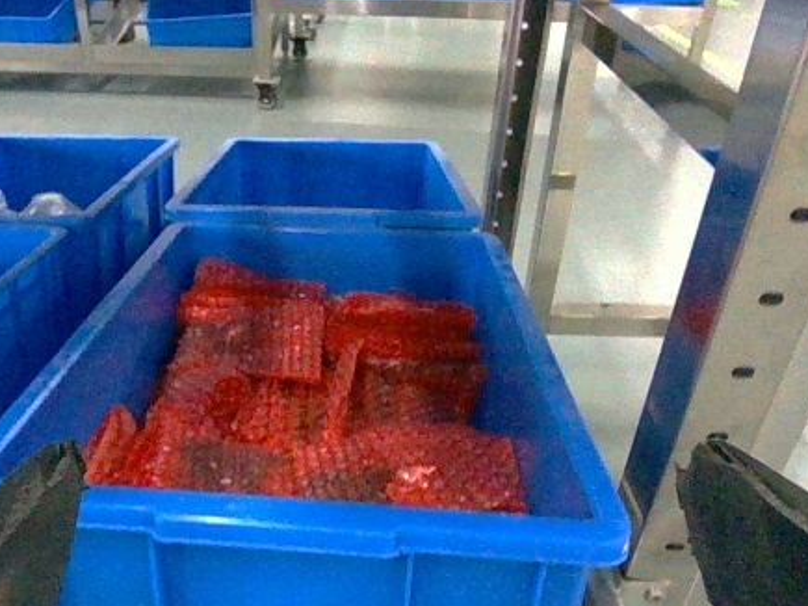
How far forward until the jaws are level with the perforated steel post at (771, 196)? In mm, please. 268 mm
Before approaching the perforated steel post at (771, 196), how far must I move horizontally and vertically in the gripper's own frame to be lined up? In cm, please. 21.5 cm to the right and 7.1 cm down
